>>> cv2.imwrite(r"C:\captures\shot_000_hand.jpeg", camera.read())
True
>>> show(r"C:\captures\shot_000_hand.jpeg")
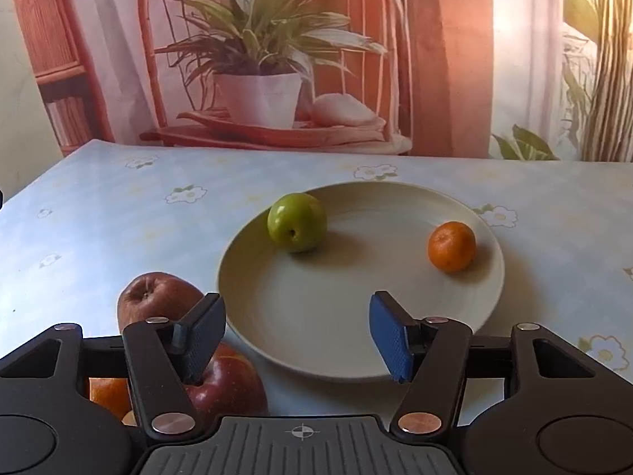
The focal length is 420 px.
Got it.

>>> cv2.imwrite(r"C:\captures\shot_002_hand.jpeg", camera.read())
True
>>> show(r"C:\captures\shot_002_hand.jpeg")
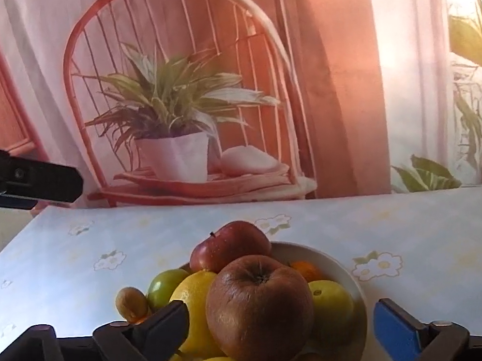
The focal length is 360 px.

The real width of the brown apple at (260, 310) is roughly 6 cm.
